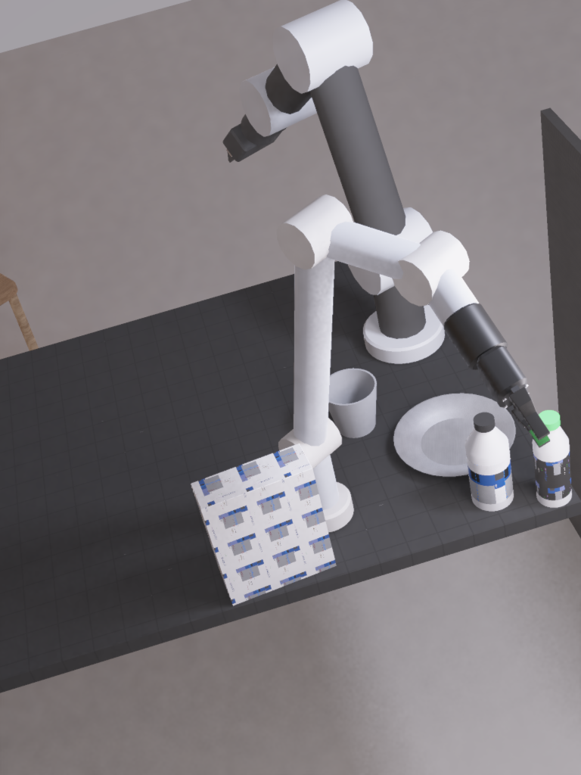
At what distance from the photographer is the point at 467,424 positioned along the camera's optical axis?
1.938m

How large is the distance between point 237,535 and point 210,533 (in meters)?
0.041

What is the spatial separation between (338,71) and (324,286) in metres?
0.534

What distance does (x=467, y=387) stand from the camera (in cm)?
201.2

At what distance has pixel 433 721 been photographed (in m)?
2.593

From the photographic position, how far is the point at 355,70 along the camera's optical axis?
6.186 ft

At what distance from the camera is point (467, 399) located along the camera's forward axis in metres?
1.963

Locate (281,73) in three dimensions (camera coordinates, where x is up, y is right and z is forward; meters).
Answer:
(0.522, -0.014, 2.004)

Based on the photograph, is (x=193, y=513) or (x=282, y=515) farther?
(x=193, y=513)

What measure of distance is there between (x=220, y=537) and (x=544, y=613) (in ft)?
4.350

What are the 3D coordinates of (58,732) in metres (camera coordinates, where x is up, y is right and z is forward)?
(-0.790, -0.531, 2.755)

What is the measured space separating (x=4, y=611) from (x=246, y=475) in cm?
46.3

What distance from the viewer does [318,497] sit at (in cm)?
167.4

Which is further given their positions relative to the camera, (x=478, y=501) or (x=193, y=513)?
(x=193, y=513)

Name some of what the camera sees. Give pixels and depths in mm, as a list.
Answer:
- plate [445,432]: 1934 mm
- cup [352,392]: 1994 mm

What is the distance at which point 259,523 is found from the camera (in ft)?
5.470

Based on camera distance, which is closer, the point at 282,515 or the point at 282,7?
the point at 282,515

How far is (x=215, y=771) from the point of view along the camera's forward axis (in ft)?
8.531
